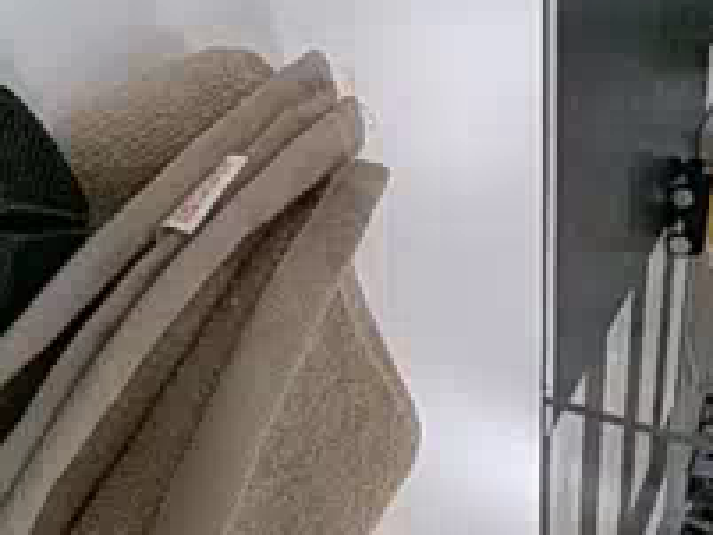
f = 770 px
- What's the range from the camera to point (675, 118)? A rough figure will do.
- Its depth is about 416 centimetres.
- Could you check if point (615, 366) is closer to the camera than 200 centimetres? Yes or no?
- no
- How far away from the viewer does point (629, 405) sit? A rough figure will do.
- Close to 437 centimetres.
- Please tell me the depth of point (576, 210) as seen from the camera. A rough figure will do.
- I'd say 311 centimetres.
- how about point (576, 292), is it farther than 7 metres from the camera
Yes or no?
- no
